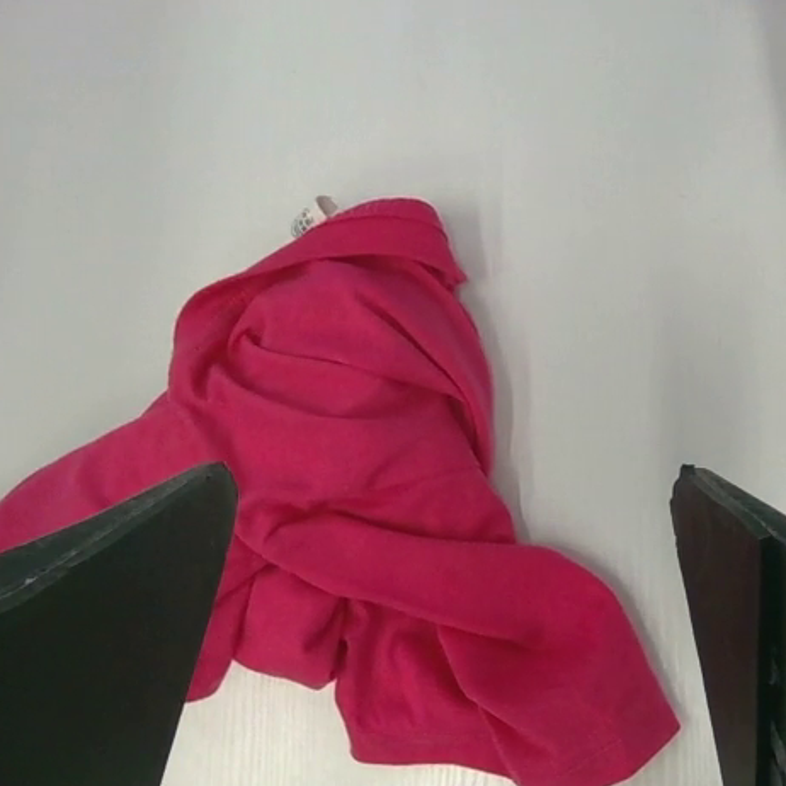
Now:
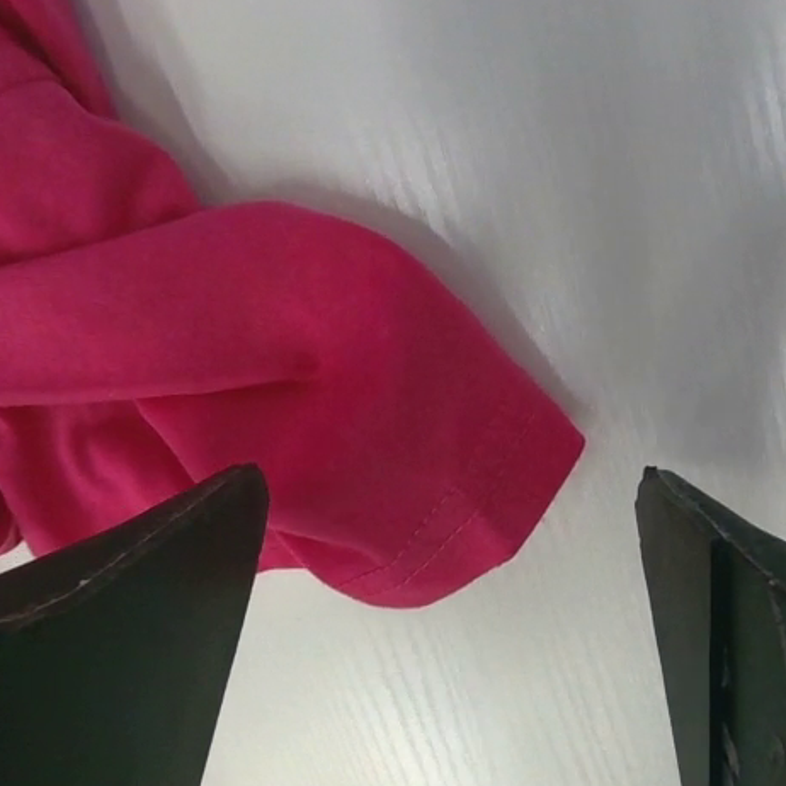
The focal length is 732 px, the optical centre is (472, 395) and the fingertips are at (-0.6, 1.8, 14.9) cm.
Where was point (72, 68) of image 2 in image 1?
[486, 467]
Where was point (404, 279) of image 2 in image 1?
[609, 611]
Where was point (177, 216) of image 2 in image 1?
[505, 542]
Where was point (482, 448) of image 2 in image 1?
[629, 708]
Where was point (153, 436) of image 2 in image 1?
[439, 650]
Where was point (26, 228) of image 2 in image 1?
[439, 524]
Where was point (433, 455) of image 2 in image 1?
[603, 702]
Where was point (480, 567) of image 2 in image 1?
[608, 779]
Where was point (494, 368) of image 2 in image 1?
[643, 673]
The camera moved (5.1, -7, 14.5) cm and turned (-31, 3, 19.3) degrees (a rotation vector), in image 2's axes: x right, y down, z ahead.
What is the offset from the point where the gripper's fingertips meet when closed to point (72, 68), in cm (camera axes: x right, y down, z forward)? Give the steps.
Match in image 1: (486, 467)
Lens distortion: small
Corrected for the turn = (486, 467) rotated by (31, -3, -19.3) degrees = (400, 53)
Shift in x = 400 − 72 = 328 px
Pixels from centre = 400 − 472 = -72 px
Depth = (focal length × move right − pixels from centre × move ahead) ÷ shift = (732 × 5.1 − (-72) × 14.5) ÷ 328 = (3733.2 − (-1044)) ÷ 328 = 4777.2 ÷ 328 = 14.6 cm
Right of the camera = (x − centre x) × depth ÷ focal length = (72 − 472) × 14.6 ÷ 732 = -8.0 cm
Down from the camera = (y − centre y) × depth ÷ focal length = (68 − 395) × 14.6 ÷ 732 = -6.5 cm
Offset = (right, down, depth) − fingertips = (-8.0, -6.5, 14.6) − (-0.6, 1.8, 14.9) = (-7.4, -8.3, -0.3) cm
Between the fingers? no
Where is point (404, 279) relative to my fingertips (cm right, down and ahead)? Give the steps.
Match in image 1: (609, 611)
Lens distortion: small
Corrected for the turn = (609, 611) rotated by (31, -3, -19.3) degrees = (566, 161)
Shift in x = 566 − 404 = 162 px
Pixels from centre = 566 − 472 = 94 px
Depth = (focal length × move right − pixels from centre × move ahead) ÷ shift = (732 × 5.1 − 94 × 14.5) ÷ 162 = (3733.2 − 1363) ÷ 162 = 2370.2 ÷ 162 = 14.6 cm
Right of the camera = (x − centre x) × depth ÷ focal length = (404 − 472) × 14.6 ÷ 732 = -1.4 cm
Down from the camera = (y − centre y) × depth ÷ focal length = (279 − 395) × 14.6 ÷ 732 = -2.3 cm
Offset = (right, down, depth) − fingertips = (-1.4, -2.3, 14.6) − (-0.6, 1.8, 14.9) = (-0.8, -4.1, -0.3) cm
Between the fingers? no
